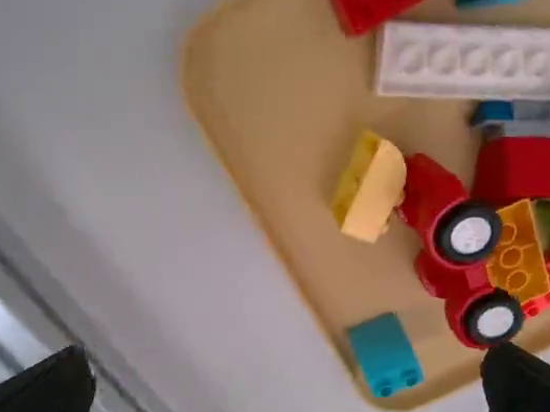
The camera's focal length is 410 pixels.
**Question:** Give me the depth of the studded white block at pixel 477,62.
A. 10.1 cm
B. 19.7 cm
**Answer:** B. 19.7 cm

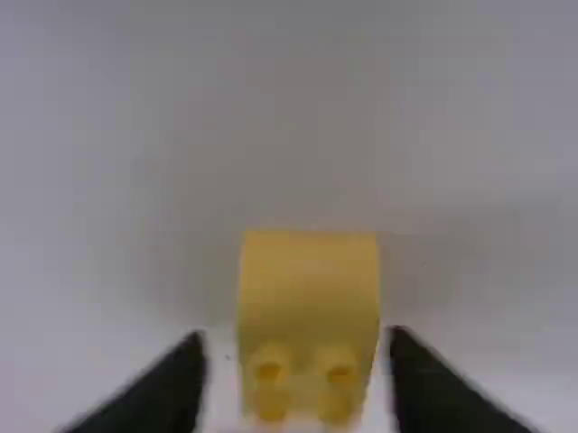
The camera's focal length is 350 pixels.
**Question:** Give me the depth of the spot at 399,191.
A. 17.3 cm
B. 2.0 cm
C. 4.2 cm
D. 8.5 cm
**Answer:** D. 8.5 cm

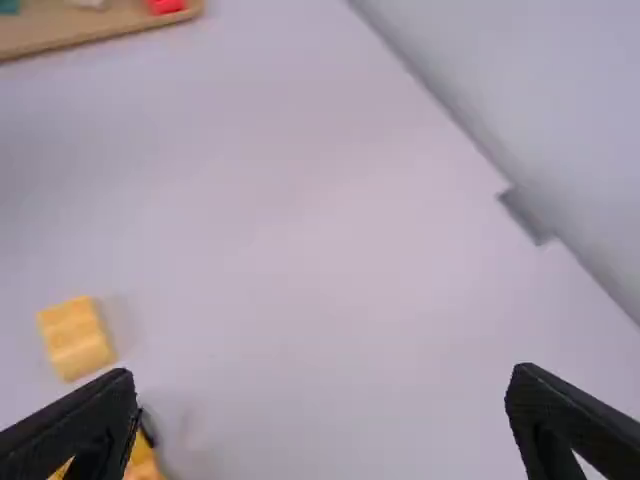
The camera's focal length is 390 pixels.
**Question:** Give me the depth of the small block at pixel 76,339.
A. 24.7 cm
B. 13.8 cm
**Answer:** A. 24.7 cm

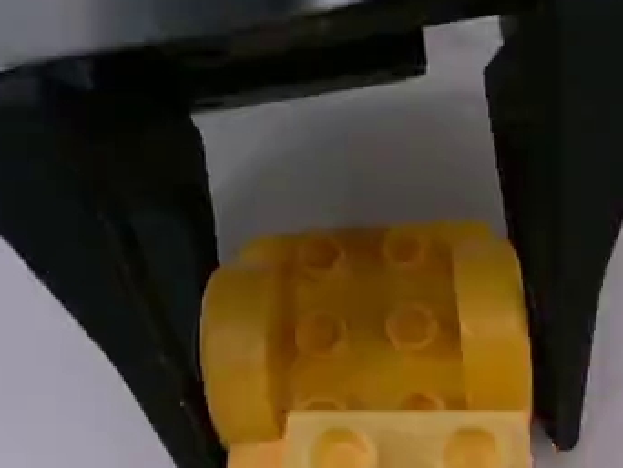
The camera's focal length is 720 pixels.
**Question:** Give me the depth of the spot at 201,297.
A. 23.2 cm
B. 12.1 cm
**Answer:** B. 12.1 cm

